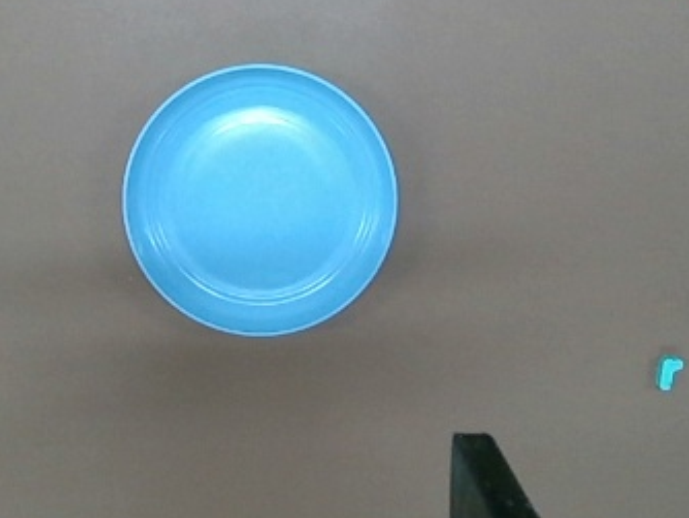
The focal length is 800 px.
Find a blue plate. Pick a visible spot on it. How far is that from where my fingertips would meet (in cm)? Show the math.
Where the fingertips would meet: pixel (218, 451), depth ≈ 16.4 cm
Blue plate: pixel (256, 197), depth ≈ 59.5 cm
Ahead = object depth − fingertip depth = 59.5 − 16.4 = 43.1 cm
Right of the fingertips ≈ 0.2 cm
Down from the fingertips ≈ -2.7 cm
Straight-line distance = √(ahead² + right² + down²) = √(43.1² + 0.2² + (-2.7)²) = 43.2 cm
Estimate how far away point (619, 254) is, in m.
0.607
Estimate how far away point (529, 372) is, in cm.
61.4
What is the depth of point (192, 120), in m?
0.586
